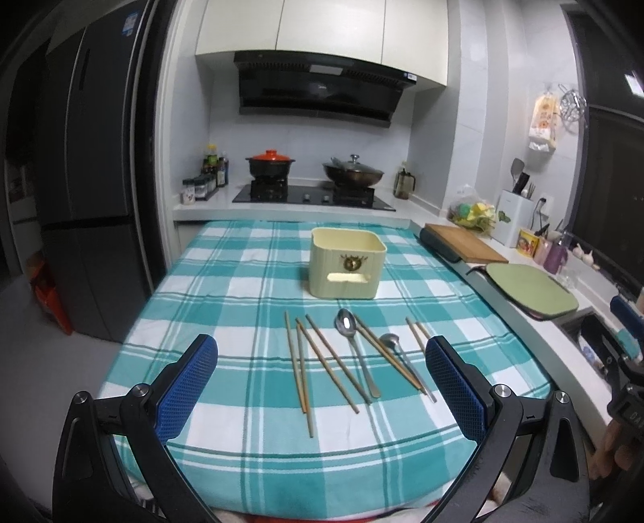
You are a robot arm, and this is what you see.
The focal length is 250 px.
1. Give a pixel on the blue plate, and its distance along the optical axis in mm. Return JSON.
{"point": null, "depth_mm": null}
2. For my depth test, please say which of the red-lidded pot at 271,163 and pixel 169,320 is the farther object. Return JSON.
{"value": "red-lidded pot at 271,163"}
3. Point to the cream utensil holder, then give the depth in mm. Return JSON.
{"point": [346, 264], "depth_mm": 518}
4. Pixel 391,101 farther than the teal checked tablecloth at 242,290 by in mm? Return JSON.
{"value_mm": 572}
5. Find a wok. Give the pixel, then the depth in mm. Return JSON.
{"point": [353, 173], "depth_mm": 1095}
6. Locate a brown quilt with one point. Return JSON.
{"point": null}
